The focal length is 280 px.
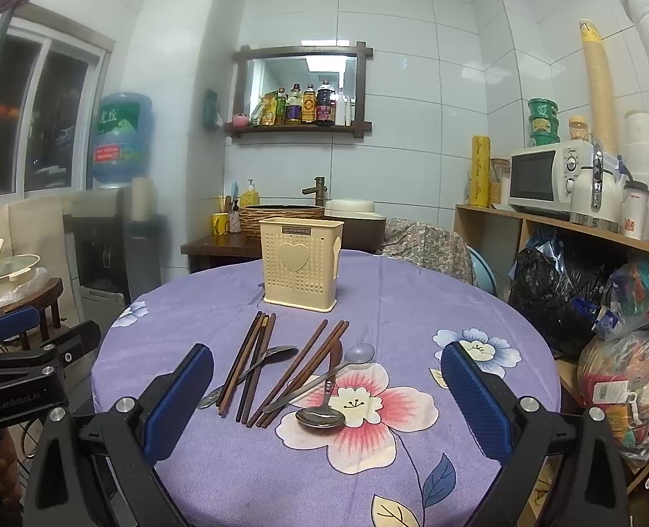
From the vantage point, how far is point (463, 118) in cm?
128.0

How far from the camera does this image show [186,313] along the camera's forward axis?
446 millimetres

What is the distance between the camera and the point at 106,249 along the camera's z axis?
0.865 metres

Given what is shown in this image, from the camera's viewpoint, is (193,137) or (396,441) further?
(193,137)

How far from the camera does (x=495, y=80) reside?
1083mm

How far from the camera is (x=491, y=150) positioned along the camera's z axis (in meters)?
1.272

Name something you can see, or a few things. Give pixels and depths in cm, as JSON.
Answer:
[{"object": "round tabletop", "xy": [216, 486], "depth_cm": 15.5}, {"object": "cream perforated utensil holder", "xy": [301, 266], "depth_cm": 48.3}, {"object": "larger steel spoon", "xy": [321, 415], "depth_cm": 23.4}, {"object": "metal spoon", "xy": [279, 352], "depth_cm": 36.0}, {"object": "pale-bowled spoon", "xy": [327, 372], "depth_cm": 31.2}]

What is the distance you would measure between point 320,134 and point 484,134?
934 mm

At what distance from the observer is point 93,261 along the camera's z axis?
88.1 centimetres

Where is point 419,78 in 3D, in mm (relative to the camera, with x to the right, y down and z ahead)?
(518, -1017, 1244)

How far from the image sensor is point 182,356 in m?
0.324

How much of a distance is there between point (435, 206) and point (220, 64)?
137.9 cm

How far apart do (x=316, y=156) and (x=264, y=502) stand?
4.734 feet

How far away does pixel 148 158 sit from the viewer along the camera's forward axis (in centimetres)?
102.3

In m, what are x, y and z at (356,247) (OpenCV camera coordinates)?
(0.115, -0.056, 1.013)

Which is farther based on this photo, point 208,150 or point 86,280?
point 208,150

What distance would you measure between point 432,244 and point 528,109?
2.597 feet

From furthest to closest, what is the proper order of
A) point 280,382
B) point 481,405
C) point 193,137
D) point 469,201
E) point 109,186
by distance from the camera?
point 469,201, point 193,137, point 109,186, point 280,382, point 481,405
